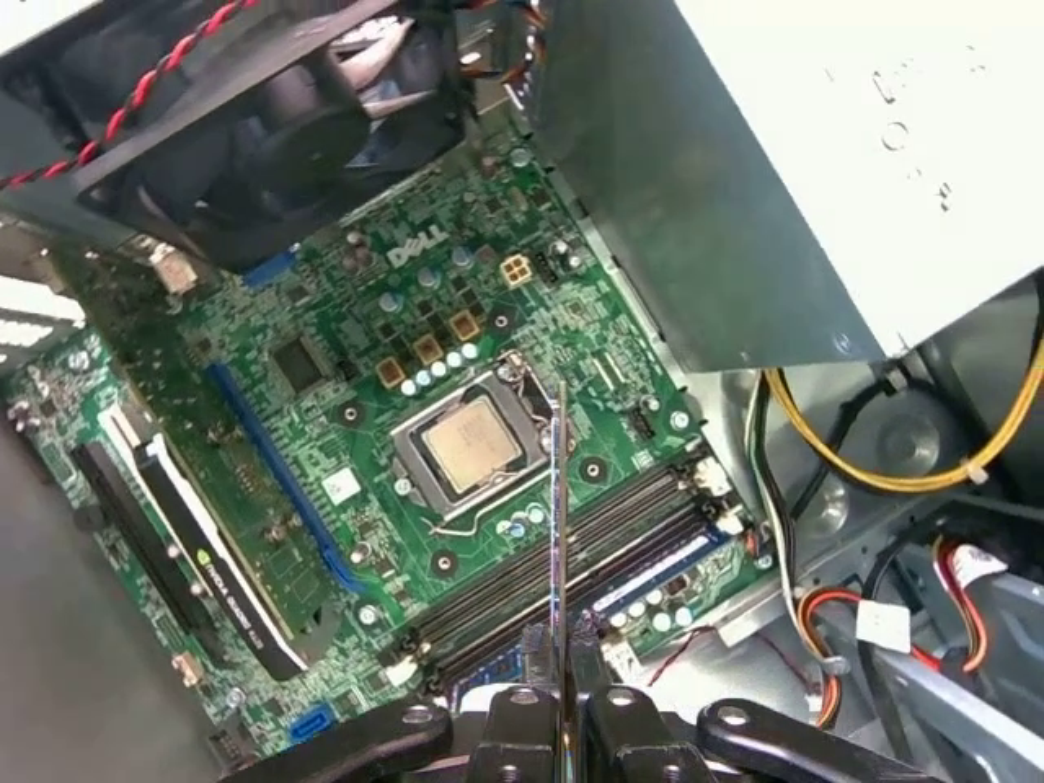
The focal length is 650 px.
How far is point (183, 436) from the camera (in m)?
0.210
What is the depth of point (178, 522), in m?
0.203
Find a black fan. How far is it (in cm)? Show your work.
Pixel: (284, 134)
Edges: (125, 224), (454, 27)
Span in pixels = sqrt((454 - 125)^2 + (224 - 27)^2) = 383 px
Real span: about 9.2 cm
Distance from the camera = focal length * real span / span in pixels = 650 * 9.2 / 383 = 15.6 cm
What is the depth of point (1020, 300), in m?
0.225
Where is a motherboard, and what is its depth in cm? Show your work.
Pixel: (299, 447)
Edges: (86, 531), (659, 358)
Span in pixels = sqrt((659 - 86)^2 + (531 - 358)^2) = 599 px
Real span: about 25.0 cm
Distance from the camera = focal length * real span / span in pixels = 650 * 25.0 / 599 = 27.1 cm
